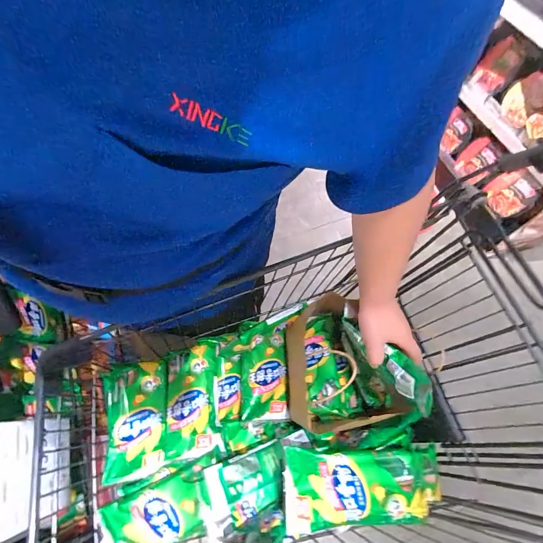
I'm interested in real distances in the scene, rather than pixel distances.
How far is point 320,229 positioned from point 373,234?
0.793 metres

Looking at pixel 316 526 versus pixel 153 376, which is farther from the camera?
pixel 153 376

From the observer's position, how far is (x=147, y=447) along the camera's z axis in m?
0.531

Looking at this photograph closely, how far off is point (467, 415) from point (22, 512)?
68.2 centimetres

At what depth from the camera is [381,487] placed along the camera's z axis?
0.422 m

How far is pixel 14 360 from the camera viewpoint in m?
0.600

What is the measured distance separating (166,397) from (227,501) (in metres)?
0.206

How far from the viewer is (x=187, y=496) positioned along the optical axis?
478 mm

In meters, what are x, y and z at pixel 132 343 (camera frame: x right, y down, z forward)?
(-0.271, 0.141, 0.571)

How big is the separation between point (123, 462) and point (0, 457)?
0.178m

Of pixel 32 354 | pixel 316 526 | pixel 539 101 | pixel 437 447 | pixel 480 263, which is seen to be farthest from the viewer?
pixel 539 101

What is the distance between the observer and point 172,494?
0.474 metres

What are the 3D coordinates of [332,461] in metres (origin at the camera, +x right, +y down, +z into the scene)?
(0.089, 0.276, 0.426)

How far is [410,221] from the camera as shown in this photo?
1.213 ft

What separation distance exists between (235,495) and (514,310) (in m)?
0.505

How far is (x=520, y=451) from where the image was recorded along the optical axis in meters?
0.424

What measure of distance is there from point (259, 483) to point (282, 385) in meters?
0.169

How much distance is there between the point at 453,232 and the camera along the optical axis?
495mm

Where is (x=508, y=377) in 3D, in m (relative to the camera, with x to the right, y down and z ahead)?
(0.346, 0.154, 0.429)

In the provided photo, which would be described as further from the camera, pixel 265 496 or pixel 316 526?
pixel 265 496

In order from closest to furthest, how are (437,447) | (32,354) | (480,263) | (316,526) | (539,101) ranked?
(316,526) < (480,263) < (437,447) < (32,354) < (539,101)

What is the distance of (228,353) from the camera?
0.592 meters
